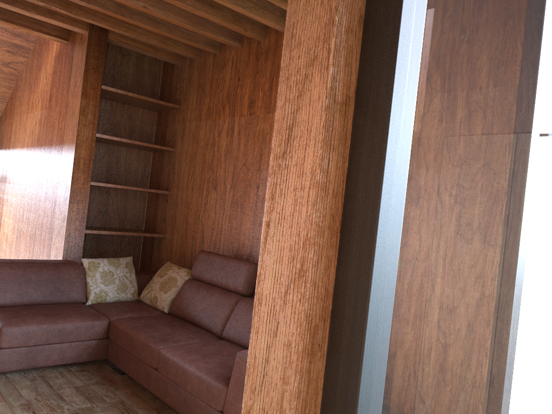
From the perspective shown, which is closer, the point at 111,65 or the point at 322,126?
the point at 322,126

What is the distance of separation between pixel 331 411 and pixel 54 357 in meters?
2.66

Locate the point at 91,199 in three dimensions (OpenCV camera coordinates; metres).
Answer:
(-1.66, -0.09, 4.15)

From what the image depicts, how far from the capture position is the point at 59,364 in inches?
112

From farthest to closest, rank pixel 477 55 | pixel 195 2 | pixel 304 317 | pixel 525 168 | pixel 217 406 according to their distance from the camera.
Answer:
pixel 195 2 > pixel 217 406 > pixel 304 317 > pixel 477 55 > pixel 525 168

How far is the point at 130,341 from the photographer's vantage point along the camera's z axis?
2782 mm

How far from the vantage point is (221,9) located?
313cm

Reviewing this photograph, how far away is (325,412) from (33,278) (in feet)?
9.92

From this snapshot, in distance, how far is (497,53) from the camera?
54cm

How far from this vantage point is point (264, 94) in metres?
3.35

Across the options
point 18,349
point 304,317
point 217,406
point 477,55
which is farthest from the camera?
point 18,349

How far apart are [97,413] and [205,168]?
78.5 inches

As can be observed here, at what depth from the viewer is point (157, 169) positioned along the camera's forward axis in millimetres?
4403

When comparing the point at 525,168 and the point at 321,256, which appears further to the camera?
the point at 321,256

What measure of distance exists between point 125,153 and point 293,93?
13.0 feet

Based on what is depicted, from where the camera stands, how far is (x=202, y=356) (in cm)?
244

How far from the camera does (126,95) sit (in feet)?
12.8

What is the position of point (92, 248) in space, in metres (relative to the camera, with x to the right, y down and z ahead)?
(-1.67, 0.34, 4.19)

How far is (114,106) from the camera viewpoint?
13.8ft

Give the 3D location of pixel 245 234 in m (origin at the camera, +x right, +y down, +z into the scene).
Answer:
(-0.27, 0.17, 3.37)

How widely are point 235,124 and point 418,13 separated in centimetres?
302

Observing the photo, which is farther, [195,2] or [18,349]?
[195,2]

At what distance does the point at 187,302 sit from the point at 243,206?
0.76m
